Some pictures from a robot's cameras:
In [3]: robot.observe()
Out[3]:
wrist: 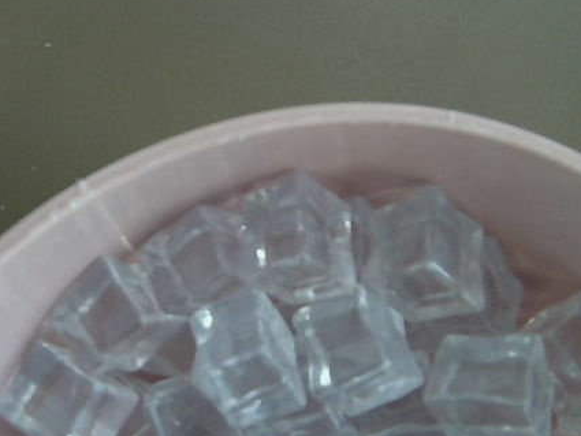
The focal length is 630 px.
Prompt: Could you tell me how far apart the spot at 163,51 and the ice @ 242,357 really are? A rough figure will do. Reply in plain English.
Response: Roughly 11 centimetres in a straight line.

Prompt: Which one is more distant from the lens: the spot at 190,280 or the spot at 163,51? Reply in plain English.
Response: Farther: the spot at 163,51

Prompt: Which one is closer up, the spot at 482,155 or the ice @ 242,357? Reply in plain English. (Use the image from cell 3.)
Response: The spot at 482,155.

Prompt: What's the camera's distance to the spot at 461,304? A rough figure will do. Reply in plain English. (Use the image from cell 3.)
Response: It's about 16 centimetres away.

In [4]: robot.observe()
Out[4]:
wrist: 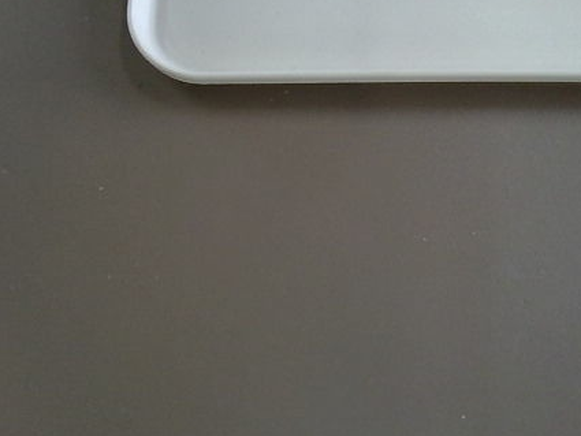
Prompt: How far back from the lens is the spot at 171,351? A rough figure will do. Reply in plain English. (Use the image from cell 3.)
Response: Roughly 15 centimetres from the viewpoint.

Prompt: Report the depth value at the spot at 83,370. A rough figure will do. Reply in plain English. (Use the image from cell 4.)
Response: 25 centimetres, roughly.

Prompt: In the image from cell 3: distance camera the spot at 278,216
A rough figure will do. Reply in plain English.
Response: About 15 centimetres.

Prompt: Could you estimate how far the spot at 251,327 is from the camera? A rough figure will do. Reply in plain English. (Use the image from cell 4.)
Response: I'd say 25 centimetres.

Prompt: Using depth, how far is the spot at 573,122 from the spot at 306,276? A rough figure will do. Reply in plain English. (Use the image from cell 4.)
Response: Close to 13 centimetres.

